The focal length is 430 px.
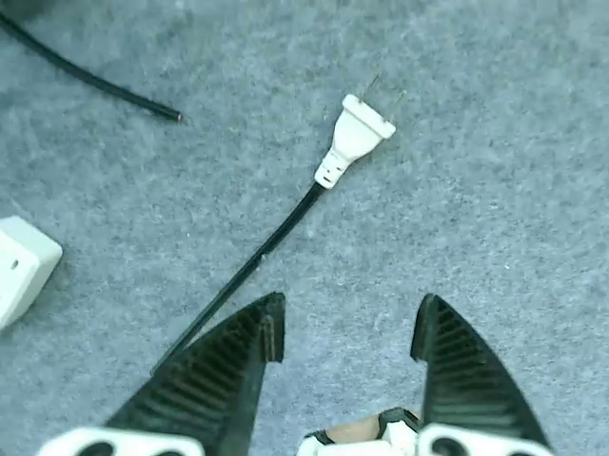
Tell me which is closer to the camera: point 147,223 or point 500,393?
point 500,393

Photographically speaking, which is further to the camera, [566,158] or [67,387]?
[67,387]

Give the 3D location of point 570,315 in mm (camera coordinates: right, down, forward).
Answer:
(127, 44, 216)

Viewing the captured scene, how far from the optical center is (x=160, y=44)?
6.83 inches

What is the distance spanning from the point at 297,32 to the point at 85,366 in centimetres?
20.9

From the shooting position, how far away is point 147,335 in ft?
0.76

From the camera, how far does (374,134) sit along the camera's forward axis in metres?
0.17

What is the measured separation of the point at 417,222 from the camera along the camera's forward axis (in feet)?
0.65

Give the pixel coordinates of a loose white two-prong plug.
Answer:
(357, 133)

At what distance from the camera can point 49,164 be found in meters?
0.20

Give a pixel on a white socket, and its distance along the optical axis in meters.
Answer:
(19, 267), 0.200 meters

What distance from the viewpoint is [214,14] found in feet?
0.55

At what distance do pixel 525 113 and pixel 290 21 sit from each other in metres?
0.10

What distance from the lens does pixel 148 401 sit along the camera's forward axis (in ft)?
0.28

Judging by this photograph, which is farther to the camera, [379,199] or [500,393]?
[379,199]

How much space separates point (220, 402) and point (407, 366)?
16.5 cm

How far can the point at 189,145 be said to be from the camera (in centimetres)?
18.9

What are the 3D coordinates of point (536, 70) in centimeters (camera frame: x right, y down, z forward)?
(8.8, -6.3, 17.2)

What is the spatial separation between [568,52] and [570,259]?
9.3 cm
